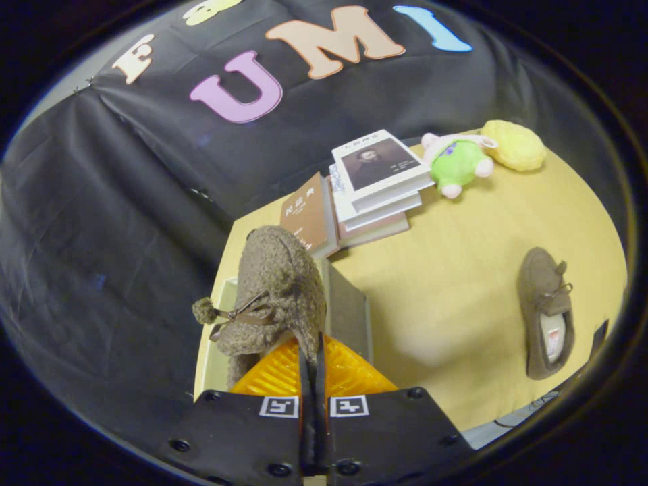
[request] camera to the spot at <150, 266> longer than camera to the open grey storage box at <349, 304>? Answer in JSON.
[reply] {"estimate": true}
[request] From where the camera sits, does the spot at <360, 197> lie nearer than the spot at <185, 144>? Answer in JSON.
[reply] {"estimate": true}
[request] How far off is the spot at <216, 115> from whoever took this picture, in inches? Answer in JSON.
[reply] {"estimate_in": 25.8}
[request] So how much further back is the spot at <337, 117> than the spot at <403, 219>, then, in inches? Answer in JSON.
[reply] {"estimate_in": 10.0}
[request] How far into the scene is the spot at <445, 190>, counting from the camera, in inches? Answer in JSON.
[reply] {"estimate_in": 15.7}
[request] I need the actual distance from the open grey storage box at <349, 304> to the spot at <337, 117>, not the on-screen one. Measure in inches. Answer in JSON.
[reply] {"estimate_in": 28.7}
